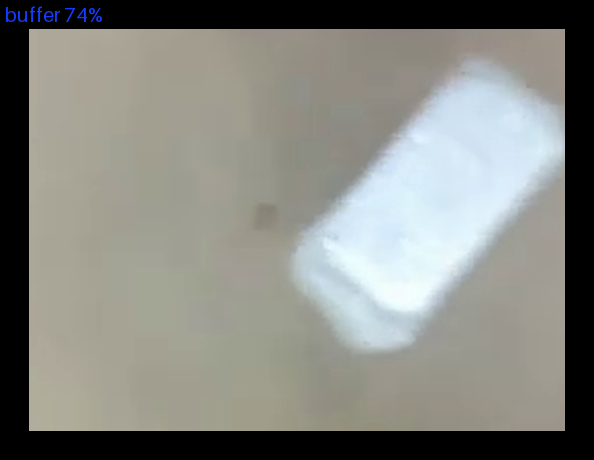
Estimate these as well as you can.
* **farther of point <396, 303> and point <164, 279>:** point <164, 279>
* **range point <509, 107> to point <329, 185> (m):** 0.121
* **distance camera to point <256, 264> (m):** 0.453
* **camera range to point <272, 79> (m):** 0.474
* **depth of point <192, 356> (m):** 0.448
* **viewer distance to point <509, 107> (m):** 0.400
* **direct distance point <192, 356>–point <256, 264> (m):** 0.069
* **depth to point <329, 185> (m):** 0.456
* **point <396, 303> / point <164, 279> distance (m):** 0.154
